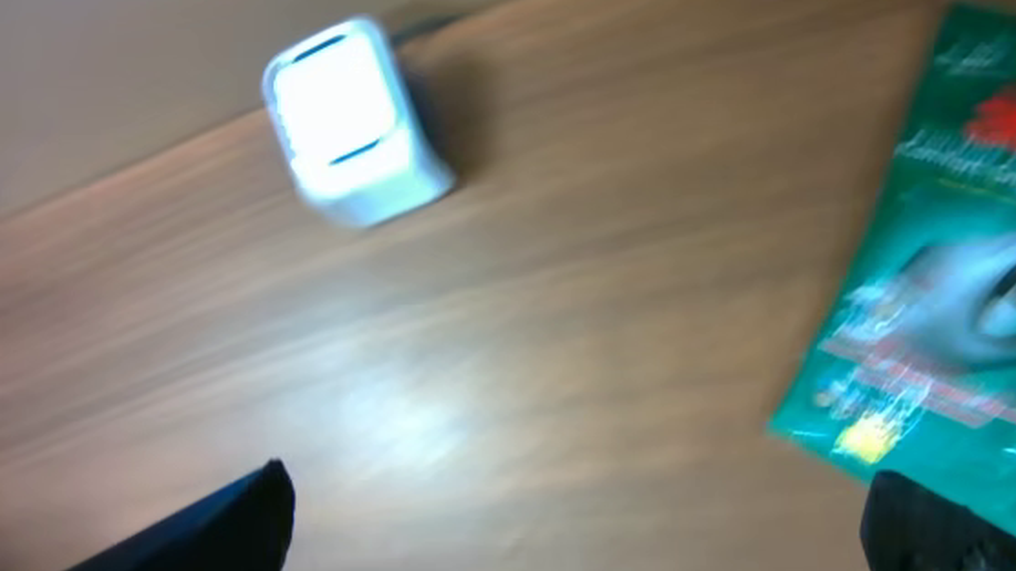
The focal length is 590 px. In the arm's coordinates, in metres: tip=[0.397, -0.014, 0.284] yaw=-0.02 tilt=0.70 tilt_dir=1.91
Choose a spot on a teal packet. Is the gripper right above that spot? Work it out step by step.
Teal packet: at (934, 394)
Where the gripper would land: (711, 434)
Offset right in the picture ≈ 0.123 m
Offset up in the picture ≈ 0.023 m
Picture right, in the arm's axes = (cos(yaw), sin(yaw)) = (cos(-0.02), sin(-0.02)) = (1.000, -0.020)
Picture up, in the arm's axes = (-sin(yaw), cos(yaw)) = (0.020, 1.000)
Move = offset right × picture right + offset up × picture up = 0.123 × (1.000, -0.020) + 0.023 × (0.020, 1.000) = (0.123, 0.021) m
Target = tip + move = (0.397, -0.014) + (0.123, 0.021) = (0.520, 0.007) m
Length of the move = √(0.123² + 0.021²) = 0.125 m
Lined up (within 0.02 m)? 0.125 ≥ 0.02, so no
